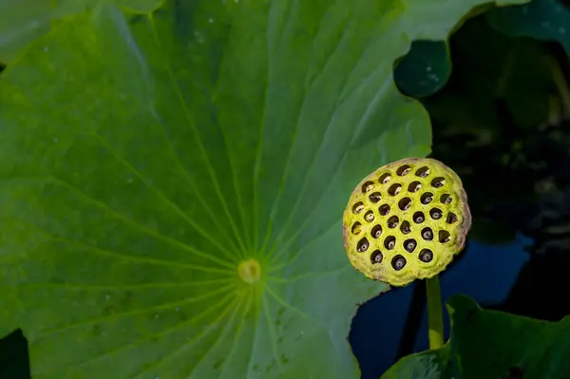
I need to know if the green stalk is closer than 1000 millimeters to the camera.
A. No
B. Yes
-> B
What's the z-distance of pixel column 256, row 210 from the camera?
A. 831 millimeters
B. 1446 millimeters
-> A
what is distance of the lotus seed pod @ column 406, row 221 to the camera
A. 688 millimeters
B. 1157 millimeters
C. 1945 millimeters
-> A
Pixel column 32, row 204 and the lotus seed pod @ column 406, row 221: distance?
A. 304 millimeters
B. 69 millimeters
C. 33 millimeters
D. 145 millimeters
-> A
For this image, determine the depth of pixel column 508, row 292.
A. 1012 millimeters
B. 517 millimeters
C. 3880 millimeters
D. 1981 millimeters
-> A
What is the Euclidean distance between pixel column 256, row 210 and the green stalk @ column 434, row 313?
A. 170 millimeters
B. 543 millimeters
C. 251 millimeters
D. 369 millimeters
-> A
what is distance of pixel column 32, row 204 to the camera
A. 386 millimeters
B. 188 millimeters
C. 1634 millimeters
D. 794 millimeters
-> D
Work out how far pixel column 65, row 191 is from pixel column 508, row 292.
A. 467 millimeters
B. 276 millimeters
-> A
